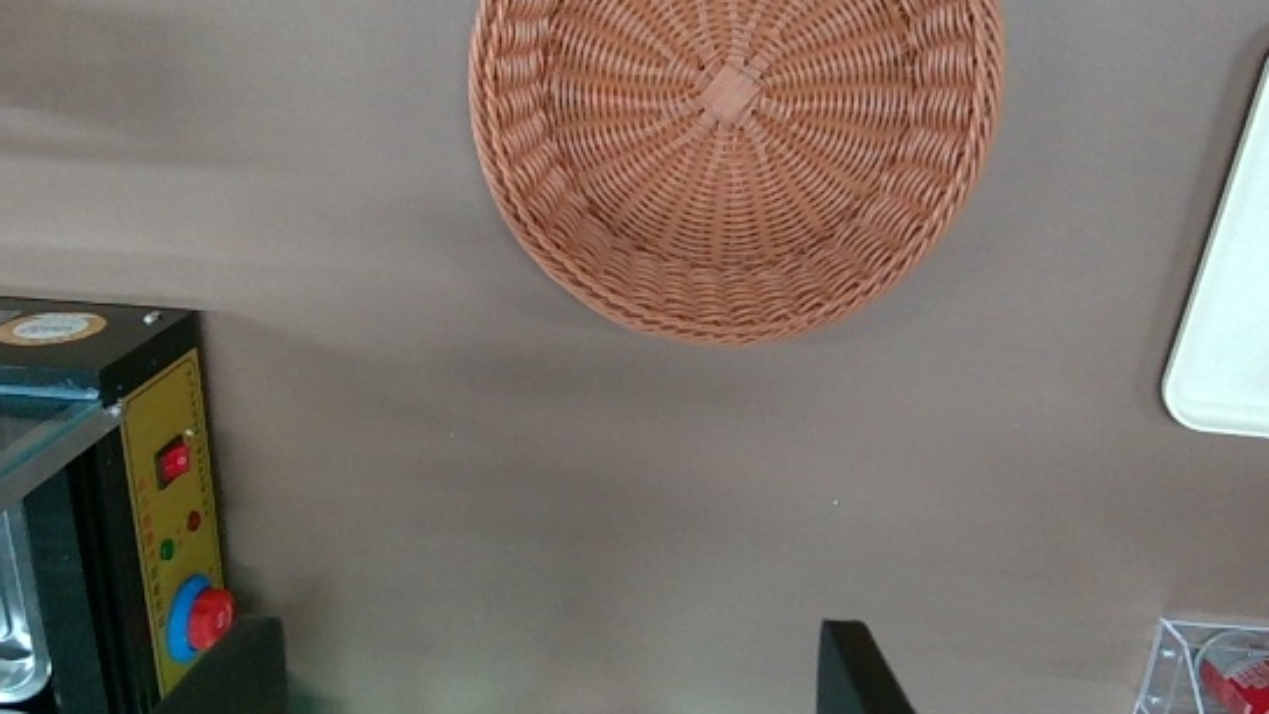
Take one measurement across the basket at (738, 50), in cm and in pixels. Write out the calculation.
Actual size ≈ 29.0 cm
Edges: (470, 67), (1001, 67)
Size in pixels = 1001 - 470 = 531 px
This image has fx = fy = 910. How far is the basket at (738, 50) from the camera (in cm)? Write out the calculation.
Distance = focal length · actual size / size in pixels = 910 · 29.0 / 531 = 49.7 cm
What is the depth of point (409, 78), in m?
0.56
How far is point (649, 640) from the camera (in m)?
0.69
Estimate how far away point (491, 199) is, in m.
0.58
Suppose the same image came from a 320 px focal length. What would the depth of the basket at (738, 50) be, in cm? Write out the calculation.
Distance = focal length · actual size / size in pixels = 320 · 29.0 / 531 = 17.5 cm
